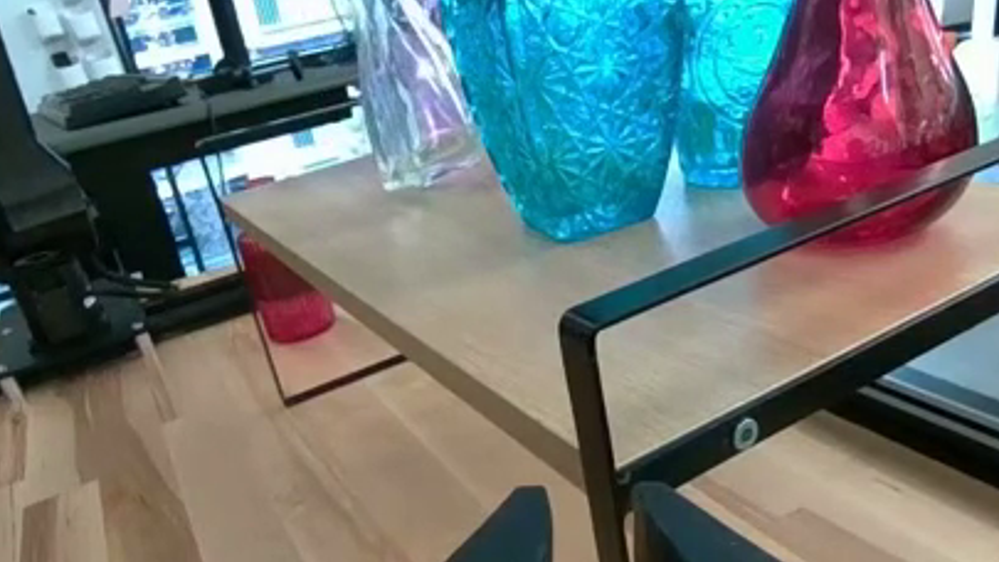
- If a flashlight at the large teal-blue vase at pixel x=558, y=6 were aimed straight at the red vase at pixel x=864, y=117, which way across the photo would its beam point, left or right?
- right
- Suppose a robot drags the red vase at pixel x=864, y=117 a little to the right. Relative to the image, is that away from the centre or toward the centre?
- away from the centre
